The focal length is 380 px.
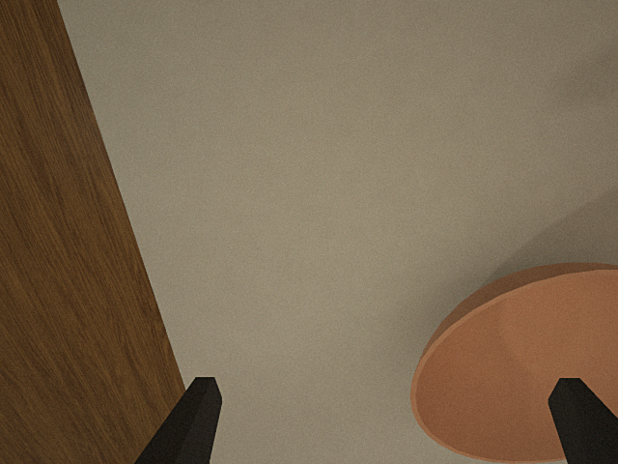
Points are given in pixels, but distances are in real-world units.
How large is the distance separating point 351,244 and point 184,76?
11.2cm

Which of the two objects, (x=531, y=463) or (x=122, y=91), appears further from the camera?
(x=531, y=463)

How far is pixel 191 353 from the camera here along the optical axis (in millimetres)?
263

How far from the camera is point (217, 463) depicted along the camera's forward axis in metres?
0.339

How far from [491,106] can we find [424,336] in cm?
14.7

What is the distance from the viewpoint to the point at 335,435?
0.307 metres

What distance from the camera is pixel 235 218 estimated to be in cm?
20.4

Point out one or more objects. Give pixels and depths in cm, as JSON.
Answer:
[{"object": "bowl", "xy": [552, 338], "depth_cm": 22.9}]

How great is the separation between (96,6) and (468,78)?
0.152 meters

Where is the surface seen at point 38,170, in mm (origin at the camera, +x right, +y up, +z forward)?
(-686, 157, 1050)

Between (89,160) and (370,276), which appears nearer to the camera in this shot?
(370,276)

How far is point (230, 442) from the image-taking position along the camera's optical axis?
0.320 meters

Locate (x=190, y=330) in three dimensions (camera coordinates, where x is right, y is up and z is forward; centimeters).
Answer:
(-7.4, -6.2, 25.1)

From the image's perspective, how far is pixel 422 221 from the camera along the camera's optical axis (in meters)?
0.196

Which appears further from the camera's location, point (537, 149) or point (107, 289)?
point (107, 289)

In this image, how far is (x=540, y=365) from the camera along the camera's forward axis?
0.795 ft

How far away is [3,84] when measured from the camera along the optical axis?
938mm

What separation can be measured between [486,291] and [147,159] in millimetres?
174
